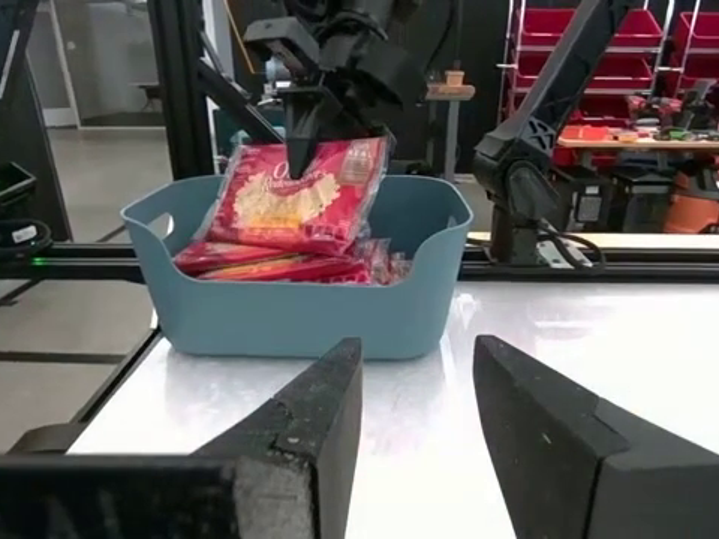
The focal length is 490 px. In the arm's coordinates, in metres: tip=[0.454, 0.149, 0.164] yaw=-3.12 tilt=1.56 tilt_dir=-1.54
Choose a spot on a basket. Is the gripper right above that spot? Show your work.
Basket: at (300, 306)
Going straight down, the gripper lands: below the image
Gap right in the image ≈ -0.067 m
Gap up in the image ≈ 0.228 m
Image right, in the arm's axes = (cos(yaw), sin(yaw)) = (cos(-3.12), sin(-3.12)) = (-1.000, -0.022)
Image up, in the arm's axes = (-sin(yaw), cos(yaw)) = (0.022, -1.000)
Move = gap right * image right + gap up * image up = -0.067 * (-1.000, -0.022) + 0.228 * (0.022, -1.000) = (0.072, -0.227) m
Target = tip + move = (0.454, 0.149) + (0.072, -0.227) = (0.526, -0.078) m
Distance to move = sqrt(0.072^2 + (-0.227)^2) = 0.238 m
Lined up (within 0.02 m)? 0.238 >= 0.02, so no
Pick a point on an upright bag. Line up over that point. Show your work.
Upright bag: at (292, 189)
Going straight down, the gripper lands: below the image
Gap right in the image ≈ -0.077 m
Gap up in the image ≈ 0.308 m
Image right, in the arm's axes = (cos(yaw), sin(yaw)) = (cos(-3.12), sin(-3.12)) = (-1.000, -0.022)
Image up, in the arm's axes = (-sin(yaw), cos(yaw)) = (0.022, -1.000)
Move = gap right * image right + gap up * image up = -0.077 * (-1.000, -0.022) + 0.308 * (0.022, -1.000) = (0.084, -0.306) m
Target = tip + move = (0.454, 0.149) + (0.084, -0.306) = (0.538, -0.157) m
Distance to move = sqrt(0.084^2 + (-0.306)^2) = 0.317 m
Lined up before the move (within 0.02 m)? 0.317 >= 0.02, so no
